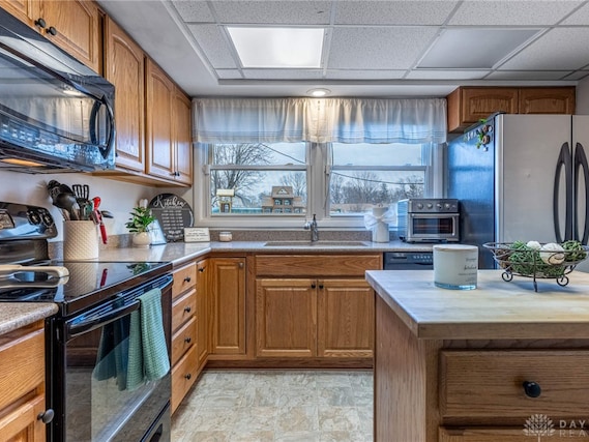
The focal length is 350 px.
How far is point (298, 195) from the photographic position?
10.6 ft

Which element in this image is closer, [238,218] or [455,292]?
[455,292]

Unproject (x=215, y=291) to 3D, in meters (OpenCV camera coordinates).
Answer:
(-0.56, 0.51, 2.54)

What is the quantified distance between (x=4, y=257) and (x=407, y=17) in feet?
7.22

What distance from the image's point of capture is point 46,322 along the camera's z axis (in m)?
0.94

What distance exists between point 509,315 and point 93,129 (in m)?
1.62

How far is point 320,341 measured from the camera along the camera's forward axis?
8.27 ft

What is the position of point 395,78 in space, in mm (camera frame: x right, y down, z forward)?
(786, -1103, 2673)

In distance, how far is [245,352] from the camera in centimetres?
255

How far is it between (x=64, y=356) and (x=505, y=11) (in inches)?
94.6

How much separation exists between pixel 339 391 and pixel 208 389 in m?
0.85

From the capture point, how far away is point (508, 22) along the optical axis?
6.19 feet

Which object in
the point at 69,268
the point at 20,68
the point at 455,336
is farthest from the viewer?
the point at 69,268

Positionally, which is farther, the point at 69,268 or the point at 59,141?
the point at 69,268

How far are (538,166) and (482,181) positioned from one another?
336 mm

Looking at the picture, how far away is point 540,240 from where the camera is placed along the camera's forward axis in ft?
7.10

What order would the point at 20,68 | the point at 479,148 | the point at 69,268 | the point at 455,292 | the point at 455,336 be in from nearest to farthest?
the point at 455,336 < the point at 455,292 < the point at 20,68 < the point at 69,268 < the point at 479,148

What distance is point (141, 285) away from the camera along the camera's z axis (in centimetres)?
142

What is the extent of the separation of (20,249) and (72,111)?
0.66m

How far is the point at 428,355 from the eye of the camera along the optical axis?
0.74 meters

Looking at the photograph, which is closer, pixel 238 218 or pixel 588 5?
pixel 588 5

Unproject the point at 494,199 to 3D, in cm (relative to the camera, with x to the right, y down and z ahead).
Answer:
(130, -14, 223)

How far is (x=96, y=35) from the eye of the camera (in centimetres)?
170
